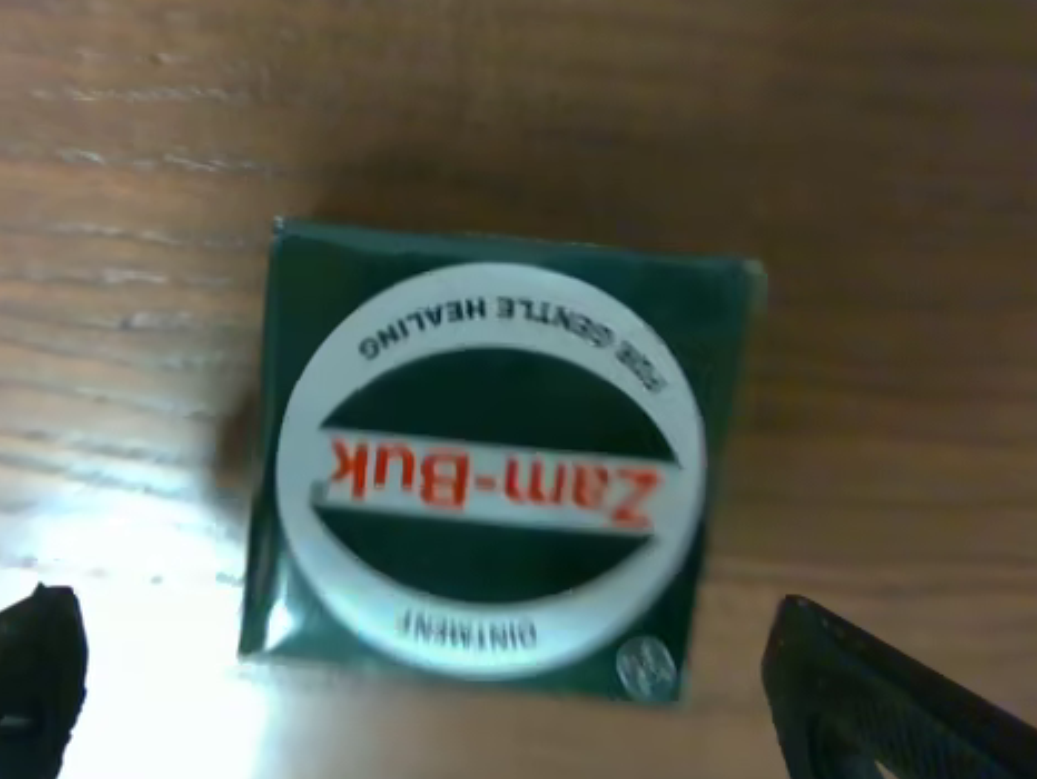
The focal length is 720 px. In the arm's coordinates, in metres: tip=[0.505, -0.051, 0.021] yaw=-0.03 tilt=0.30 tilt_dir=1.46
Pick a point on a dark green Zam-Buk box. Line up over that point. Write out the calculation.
Dark green Zam-Buk box: at (486, 497)
Going straight down, the gripper lands at: (421, 643)
Gap right in the picture ~ 0.008 m
Gap up in the picture ~ 0.020 m
Picture right, in the arm's axes = (cos(yaw), sin(yaw)) = (cos(-0.03), sin(-0.03)) = (1.000, -0.030)
Picture up, in the arm's axes = (-sin(yaw), cos(yaw)) = (0.030, 1.000)
Move = gap right * picture right + gap up * picture up = 0.008 * (1.000, -0.030) + 0.020 * (0.030, 1.000) = (0.009, 0.020) m
Target = tip + move = (0.505, -0.051) + (0.009, 0.020) = (0.514, -0.031) m
Length of the move = sqrt(0.009**2 + 0.020**2) = 0.022 m
Lined up already (within 0.02 m)? 0.022 >= 0.02, so no
